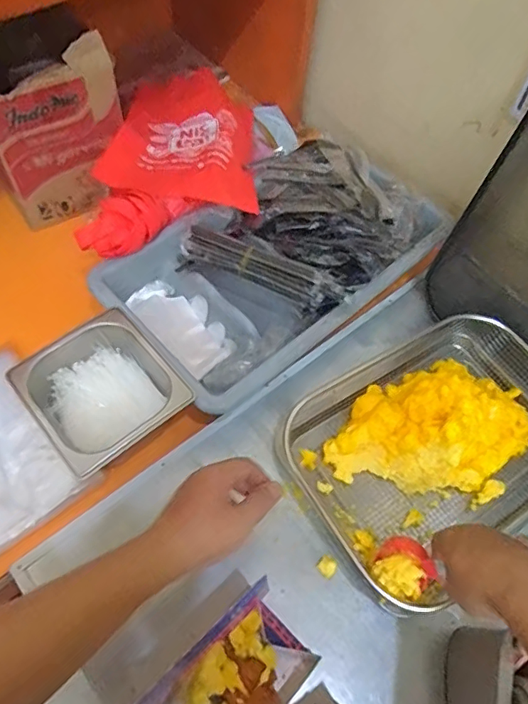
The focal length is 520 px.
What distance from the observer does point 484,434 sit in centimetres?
64.9

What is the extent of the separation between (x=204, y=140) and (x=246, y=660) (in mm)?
715

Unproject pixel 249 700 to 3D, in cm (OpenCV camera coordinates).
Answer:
(-1.4, 33.4, 50.1)

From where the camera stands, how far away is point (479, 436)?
0.640 meters

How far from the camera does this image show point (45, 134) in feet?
2.408

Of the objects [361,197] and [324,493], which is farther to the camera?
[361,197]

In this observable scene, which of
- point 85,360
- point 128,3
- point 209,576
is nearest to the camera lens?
point 209,576

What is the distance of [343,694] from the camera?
54.4 centimetres

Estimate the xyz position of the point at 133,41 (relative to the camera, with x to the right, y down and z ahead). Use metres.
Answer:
(-0.266, -0.635, 1.070)

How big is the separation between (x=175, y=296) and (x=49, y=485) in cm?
31.5

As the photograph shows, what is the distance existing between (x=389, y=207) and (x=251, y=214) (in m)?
0.209

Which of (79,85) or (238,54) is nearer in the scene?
(79,85)

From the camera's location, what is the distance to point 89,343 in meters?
0.673

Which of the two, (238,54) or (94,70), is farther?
(238,54)

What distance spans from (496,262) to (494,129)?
201 mm

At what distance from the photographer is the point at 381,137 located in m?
1.033

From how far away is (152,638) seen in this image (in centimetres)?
56.7

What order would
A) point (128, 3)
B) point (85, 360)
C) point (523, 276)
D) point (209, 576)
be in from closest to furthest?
point (209, 576) < point (85, 360) < point (523, 276) < point (128, 3)

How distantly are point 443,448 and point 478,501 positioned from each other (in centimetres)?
9.6

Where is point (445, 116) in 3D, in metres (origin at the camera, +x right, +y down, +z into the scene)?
(0.311, -0.405, 0.900)

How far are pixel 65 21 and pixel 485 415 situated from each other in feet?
3.170

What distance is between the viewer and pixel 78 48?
0.679m

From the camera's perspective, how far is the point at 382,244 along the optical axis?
75.8 cm
